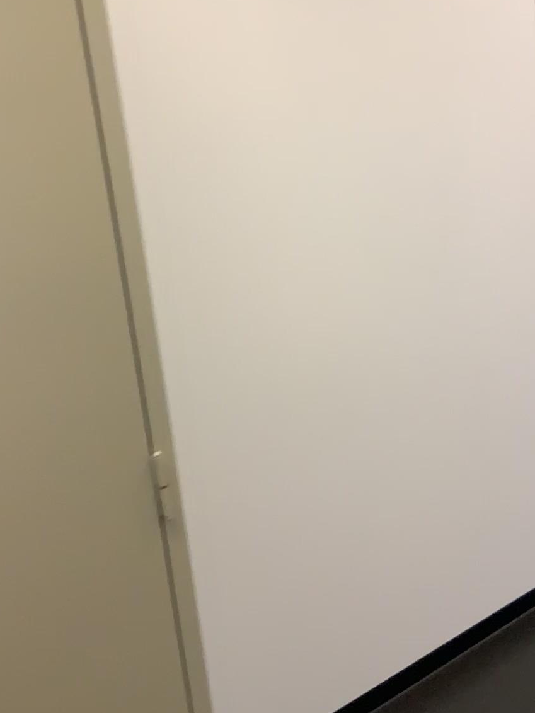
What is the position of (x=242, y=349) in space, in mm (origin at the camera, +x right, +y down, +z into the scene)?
(-47, -13, 1945)

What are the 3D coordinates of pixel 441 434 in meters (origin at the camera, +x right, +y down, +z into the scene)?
(0.40, 0.18, 2.32)

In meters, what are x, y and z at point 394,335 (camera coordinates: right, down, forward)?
(0.27, -0.04, 2.18)

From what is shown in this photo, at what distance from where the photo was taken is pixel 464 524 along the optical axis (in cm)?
242

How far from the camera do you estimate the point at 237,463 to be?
1.99 metres

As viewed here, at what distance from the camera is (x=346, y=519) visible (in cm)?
219

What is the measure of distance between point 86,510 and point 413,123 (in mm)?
1226

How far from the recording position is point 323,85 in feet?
6.41

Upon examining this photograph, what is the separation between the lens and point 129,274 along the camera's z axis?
1.20m

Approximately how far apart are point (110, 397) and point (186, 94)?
2.47ft

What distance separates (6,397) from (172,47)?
0.83 metres

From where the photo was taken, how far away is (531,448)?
2529 millimetres

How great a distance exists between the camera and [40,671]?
1235 millimetres

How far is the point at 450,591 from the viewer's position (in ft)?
7.98

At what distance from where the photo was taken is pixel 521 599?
8.46 feet

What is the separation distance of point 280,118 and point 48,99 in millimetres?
859

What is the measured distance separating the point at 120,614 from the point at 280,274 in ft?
2.82
